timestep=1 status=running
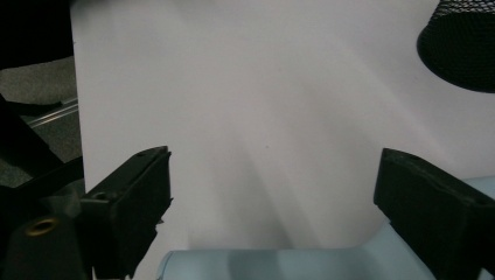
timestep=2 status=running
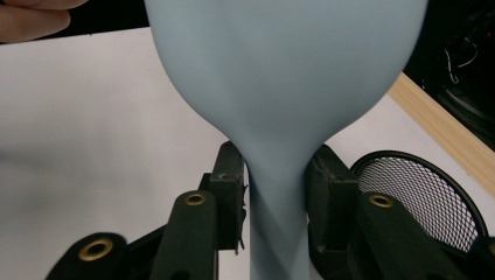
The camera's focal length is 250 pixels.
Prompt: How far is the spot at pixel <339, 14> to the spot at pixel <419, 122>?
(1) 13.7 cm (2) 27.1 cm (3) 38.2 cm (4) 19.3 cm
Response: 3

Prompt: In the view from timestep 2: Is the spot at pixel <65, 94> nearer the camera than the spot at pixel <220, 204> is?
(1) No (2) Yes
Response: 1

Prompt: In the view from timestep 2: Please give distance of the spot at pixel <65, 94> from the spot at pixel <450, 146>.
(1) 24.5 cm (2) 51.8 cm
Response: 2

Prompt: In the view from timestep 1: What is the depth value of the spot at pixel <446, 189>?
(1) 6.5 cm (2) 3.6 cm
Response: 1

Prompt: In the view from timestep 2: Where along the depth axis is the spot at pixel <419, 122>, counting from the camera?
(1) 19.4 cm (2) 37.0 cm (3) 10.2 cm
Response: 2

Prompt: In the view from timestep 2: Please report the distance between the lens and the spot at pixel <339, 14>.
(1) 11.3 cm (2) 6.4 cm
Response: 2

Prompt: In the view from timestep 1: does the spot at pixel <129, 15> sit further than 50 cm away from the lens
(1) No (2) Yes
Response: 1

